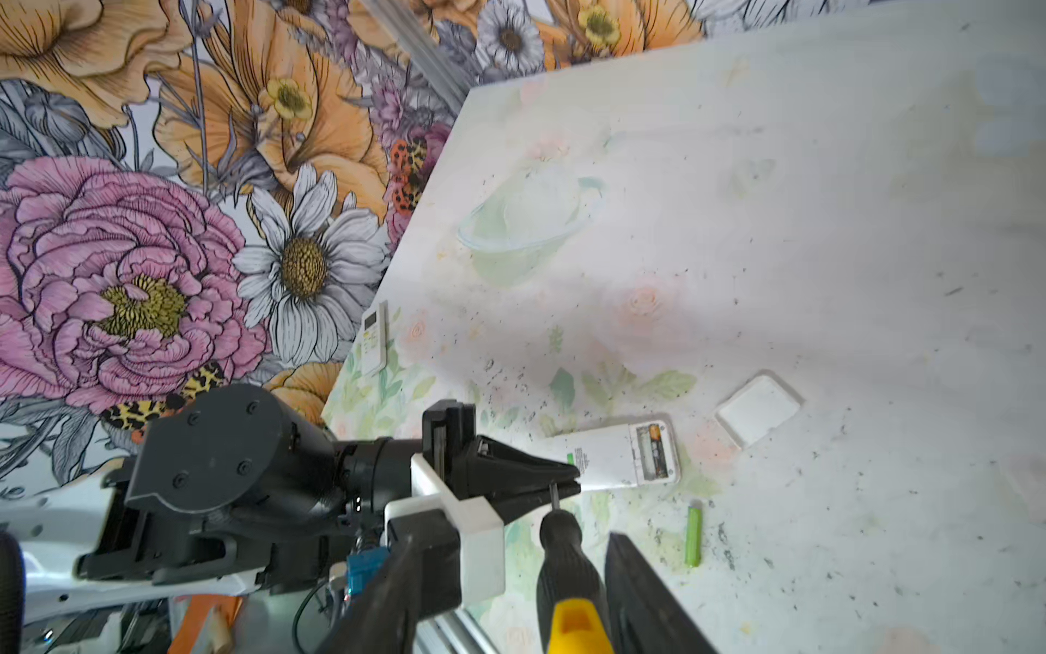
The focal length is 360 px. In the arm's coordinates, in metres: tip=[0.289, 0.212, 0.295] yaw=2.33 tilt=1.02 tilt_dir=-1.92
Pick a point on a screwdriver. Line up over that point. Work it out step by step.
Screwdriver: at (565, 560)
Where the gripper would land: (708, 523)
Error right in the image ~ -0.010 m
Error up in the image ~ -0.006 m
Image right, in the arm's axes = (cos(yaw), sin(yaw)) = (cos(2.33), sin(2.33)) = (-0.688, 0.725)
Image up, in the arm's axes = (-sin(yaw), cos(yaw)) = (-0.725, -0.688)
Move = error right * image right + error up * image up = -0.010 * (-0.688, 0.725) + (-0.006) * (-0.725, -0.688) = (0.011, -0.003) m
Goal = tip + move = (0.289, 0.212) + (0.011, -0.003) = (0.300, 0.209) m
Distance to move = sqrt(0.011**2 + (-0.003)**2) = 0.011 m
Lined up before the move (within 0.02 m)? 0.011 < 0.02, so yes
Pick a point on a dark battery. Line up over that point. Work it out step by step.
Dark battery: at (657, 453)
Where the gripper would land: (708, 523)
Error right in the image ~ -0.028 m
Error up in the image ~ 0.054 m
Image right, in the arm's axes = (cos(yaw), sin(yaw)) = (cos(2.33), sin(2.33)) = (-0.688, 0.725)
Image up, in the arm's axes = (-sin(yaw), cos(yaw)) = (-0.725, -0.688)
Move = error right * image right + error up * image up = -0.028 * (-0.688, 0.725) + 0.054 * (-0.725, -0.688) = (-0.020, -0.057) m
Goal = tip + move = (0.289, 0.212) + (-0.020, -0.057) = (0.269, 0.155) m
Distance to move = sqrt((-0.020)**2 + (-0.057)**2) = 0.060 m
Lined up before the move (within 0.02 m)? 0.060 >= 0.02, so no
